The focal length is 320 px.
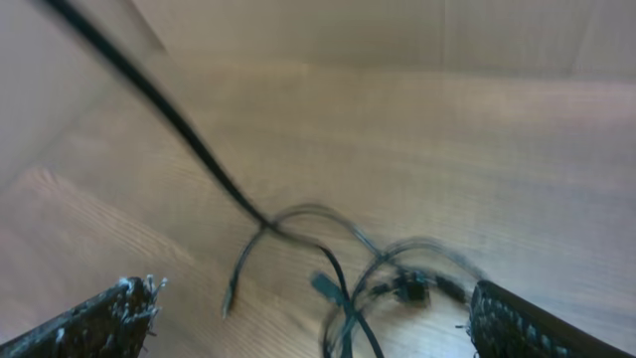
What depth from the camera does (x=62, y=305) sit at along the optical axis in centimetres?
42.3

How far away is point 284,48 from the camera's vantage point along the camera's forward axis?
0.579 meters

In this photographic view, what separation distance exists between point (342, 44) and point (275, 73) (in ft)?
0.466

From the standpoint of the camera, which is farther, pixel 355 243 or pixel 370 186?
pixel 370 186

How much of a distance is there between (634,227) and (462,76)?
0.255 meters

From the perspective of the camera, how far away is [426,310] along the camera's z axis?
0.283 meters

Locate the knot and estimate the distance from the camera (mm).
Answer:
(402, 286), 302 mm

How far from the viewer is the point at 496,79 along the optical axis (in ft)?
1.358

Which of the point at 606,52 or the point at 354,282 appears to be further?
the point at 606,52

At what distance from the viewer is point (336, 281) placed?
32.5 centimetres

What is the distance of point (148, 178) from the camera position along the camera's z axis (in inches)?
20.74

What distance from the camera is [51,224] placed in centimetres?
53.9

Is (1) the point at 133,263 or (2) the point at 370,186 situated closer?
(2) the point at 370,186

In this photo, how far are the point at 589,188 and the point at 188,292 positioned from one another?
430 millimetres

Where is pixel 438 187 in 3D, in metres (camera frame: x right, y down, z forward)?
(0.134, 0.011, 0.350)

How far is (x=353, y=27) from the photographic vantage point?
0.475 metres

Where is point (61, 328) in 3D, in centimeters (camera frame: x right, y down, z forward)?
(-5.0, 3.0, 6.3)

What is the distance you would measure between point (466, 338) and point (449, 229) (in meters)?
0.100
